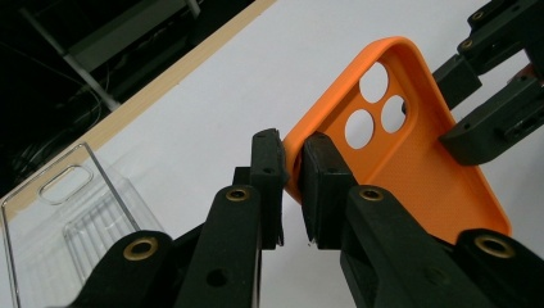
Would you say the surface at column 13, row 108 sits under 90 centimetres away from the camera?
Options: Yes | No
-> No
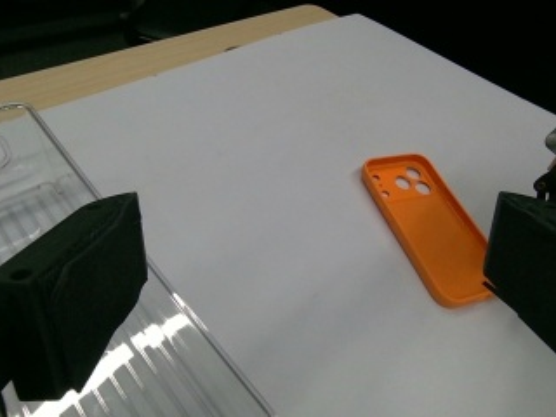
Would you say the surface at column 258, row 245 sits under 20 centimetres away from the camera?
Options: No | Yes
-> No
